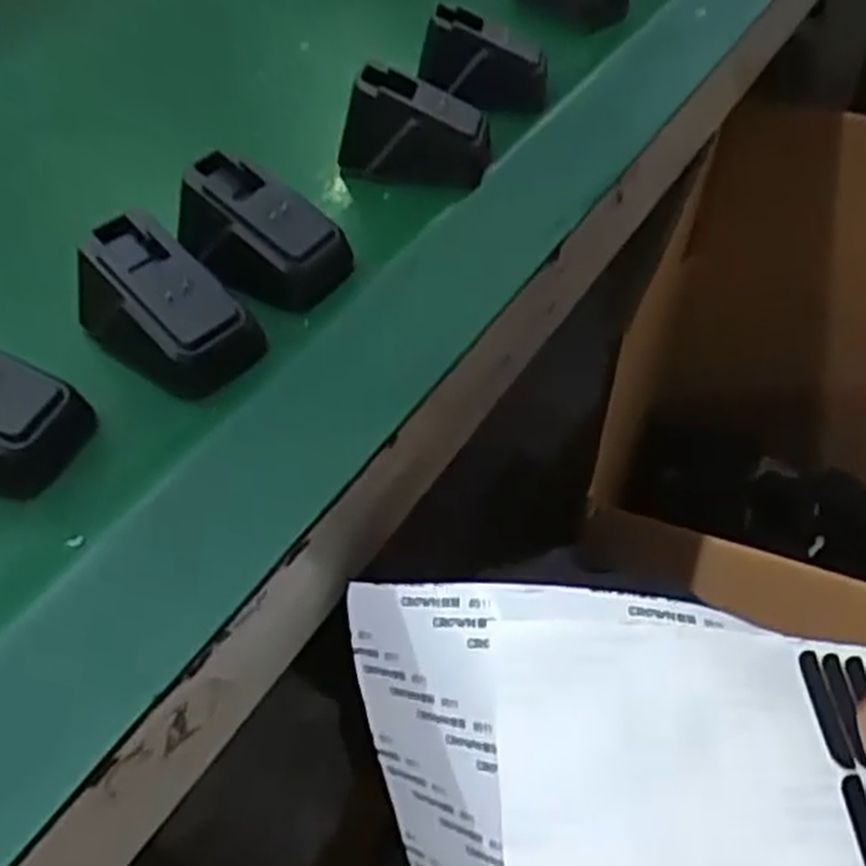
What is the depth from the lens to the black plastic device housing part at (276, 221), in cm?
36.5
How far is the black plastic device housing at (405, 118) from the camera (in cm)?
42.9
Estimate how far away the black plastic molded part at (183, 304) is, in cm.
33.5
